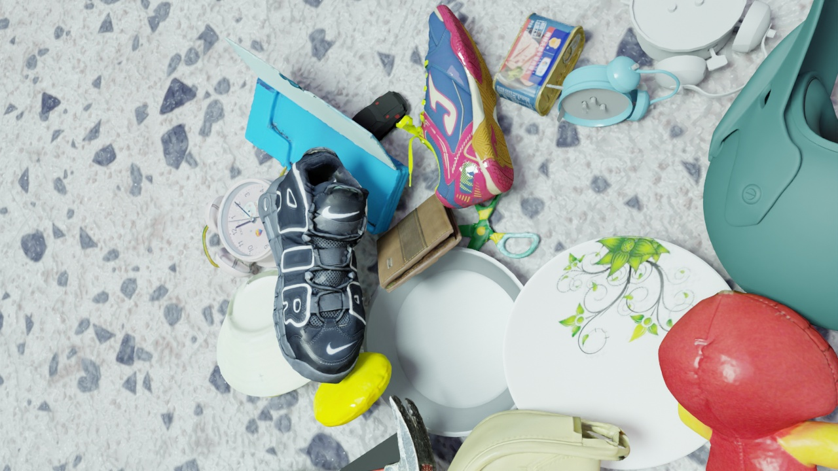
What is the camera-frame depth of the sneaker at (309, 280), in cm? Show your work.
Opposite edges: (317, 147), (312, 380)
Physical size across the line of sight: about 24.0 cm
Size in the image = sqrt((317 - 312)^2 + (380 - 147)^2) = 233 px
Focal length: about 600 px
Depth = focal length * physical size / size in the image = 600 * 24.0 / 233 = 61.8 cm
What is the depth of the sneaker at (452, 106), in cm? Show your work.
Opposite edges: (437, 6), (492, 198)
Physical size across the line of sight: about 22.1 cm
Size in the image = sqrt((492 - 437)^2 + (198 - 6)^2) = 200 px
Depth = focal length * physical size / size in the image = 600 * 22.1 / 200 = 66.3 cm
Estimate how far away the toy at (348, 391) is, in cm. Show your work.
Opposite edges: (315, 419), (390, 362)
Physical size across the line of sight: about 9.8 cm
Size in the image = sqrt((390 - 315)^2 + (419 - 362)^2) = 94 px
Depth = focal length * physical size / size in the image = 600 * 9.8 / 94 = 62.6 cm
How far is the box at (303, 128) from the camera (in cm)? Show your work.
Opposite edges: (228, 40), (407, 175)
Physical size across the line of sight: about 26.5 cm
Size in the image = sqrt((407 - 228)^2 + (175 - 40)^2) = 224 px
Depth = focal length * physical size / size in the image = 600 * 26.5 / 224 = 71.0 cm
